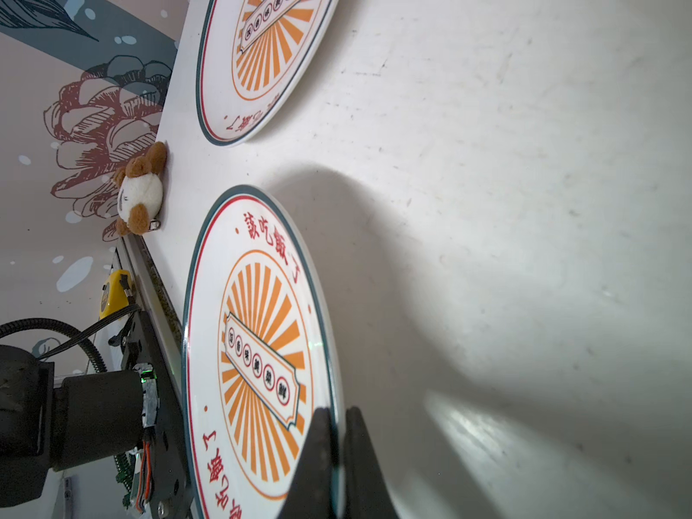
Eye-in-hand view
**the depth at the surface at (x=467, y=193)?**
~9.5 cm

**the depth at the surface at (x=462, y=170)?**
~9.7 cm

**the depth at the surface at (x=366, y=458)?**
~7.2 cm

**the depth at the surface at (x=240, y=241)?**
~16.4 cm

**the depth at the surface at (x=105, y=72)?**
~37.8 cm

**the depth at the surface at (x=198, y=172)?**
~26.6 cm

